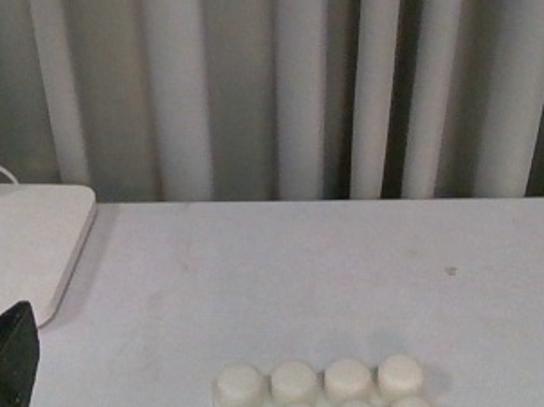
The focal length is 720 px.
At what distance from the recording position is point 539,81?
0.56 m

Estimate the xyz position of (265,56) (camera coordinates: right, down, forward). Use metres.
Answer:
(-0.005, -0.126, 0.609)

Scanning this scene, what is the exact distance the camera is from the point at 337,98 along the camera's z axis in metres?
0.62

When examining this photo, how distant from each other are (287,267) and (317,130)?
0.14m

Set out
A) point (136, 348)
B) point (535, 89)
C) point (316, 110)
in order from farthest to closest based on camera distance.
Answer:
point (316, 110), point (535, 89), point (136, 348)

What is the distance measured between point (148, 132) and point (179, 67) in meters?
0.09

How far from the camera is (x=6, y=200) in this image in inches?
23.03

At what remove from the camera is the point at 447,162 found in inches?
25.20

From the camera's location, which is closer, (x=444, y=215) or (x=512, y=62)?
(x=512, y=62)

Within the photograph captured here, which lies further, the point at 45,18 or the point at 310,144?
the point at 310,144

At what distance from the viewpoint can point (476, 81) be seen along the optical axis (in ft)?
1.96

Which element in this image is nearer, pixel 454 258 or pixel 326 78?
pixel 454 258

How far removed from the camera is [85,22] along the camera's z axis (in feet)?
1.91

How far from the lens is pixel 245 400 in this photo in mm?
430

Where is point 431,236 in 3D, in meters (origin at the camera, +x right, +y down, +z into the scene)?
(0.127, 0.026, 0.578)

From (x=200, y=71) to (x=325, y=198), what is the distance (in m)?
0.17

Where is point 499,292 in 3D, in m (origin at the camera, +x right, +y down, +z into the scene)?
(0.163, 0.063, 0.522)

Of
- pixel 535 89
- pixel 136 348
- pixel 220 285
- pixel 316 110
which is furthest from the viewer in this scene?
pixel 316 110

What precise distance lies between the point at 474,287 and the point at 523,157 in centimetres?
14.1

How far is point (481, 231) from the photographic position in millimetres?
583

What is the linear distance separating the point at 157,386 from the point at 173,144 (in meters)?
0.24

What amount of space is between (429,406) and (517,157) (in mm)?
264

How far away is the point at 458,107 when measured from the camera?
2.005ft
